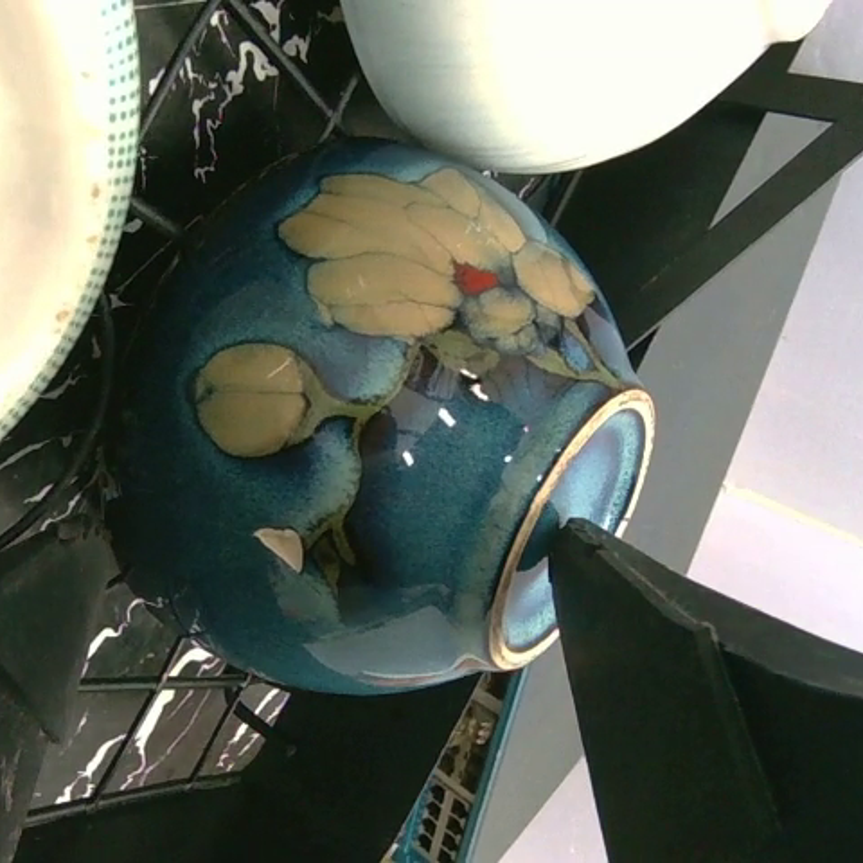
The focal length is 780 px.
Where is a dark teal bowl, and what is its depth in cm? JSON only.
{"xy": [392, 412], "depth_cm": 12.2}
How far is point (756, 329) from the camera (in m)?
0.440
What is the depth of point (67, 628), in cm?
13.0
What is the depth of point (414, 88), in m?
0.144
